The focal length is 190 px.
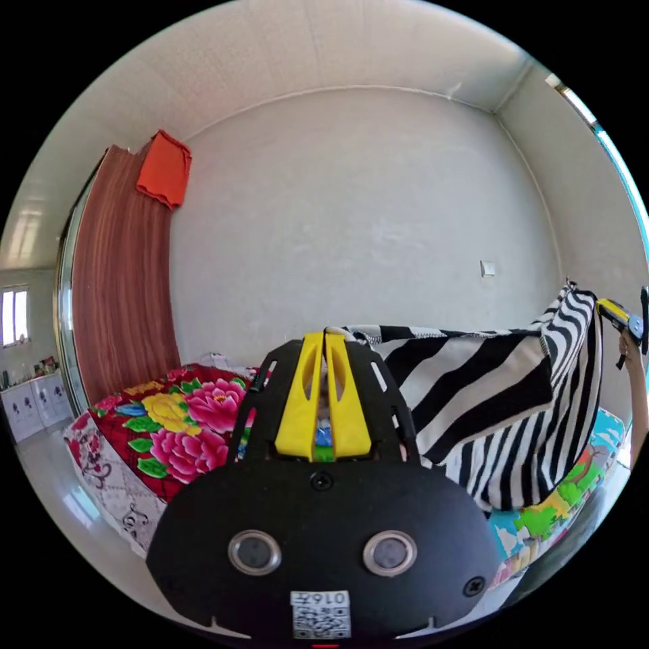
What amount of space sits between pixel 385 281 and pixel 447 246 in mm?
499

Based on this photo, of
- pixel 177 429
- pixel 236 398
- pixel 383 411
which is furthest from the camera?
pixel 236 398

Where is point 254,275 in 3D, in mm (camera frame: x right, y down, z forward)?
(-463, -347, 1133)

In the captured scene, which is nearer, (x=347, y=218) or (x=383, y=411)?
(x=383, y=411)

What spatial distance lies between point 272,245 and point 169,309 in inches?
37.85

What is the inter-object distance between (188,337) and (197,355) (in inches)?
6.17

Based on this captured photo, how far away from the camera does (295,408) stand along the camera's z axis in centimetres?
7.4

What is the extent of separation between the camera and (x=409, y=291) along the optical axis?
3.526 feet

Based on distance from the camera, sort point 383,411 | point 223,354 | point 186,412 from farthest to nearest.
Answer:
point 223,354, point 186,412, point 383,411

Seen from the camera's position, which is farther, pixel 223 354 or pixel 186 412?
pixel 223 354

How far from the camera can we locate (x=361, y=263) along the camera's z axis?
108.0cm

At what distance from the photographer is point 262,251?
3.637 feet

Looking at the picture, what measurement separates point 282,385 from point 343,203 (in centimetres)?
126.0

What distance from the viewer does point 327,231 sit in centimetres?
106.9

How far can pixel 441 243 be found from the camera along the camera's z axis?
3.335 feet

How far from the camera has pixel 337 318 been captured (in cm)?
113.2

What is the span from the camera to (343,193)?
102.8cm

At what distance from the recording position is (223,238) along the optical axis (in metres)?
1.113

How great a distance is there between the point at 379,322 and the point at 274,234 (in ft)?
2.794

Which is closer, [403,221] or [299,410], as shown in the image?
[299,410]

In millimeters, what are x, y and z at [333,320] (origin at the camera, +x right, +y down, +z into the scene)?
(37, -56, 1135)

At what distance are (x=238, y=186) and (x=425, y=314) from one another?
1556 millimetres

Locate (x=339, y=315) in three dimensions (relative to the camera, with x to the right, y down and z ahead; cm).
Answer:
(6.9, -8.8, 112.8)
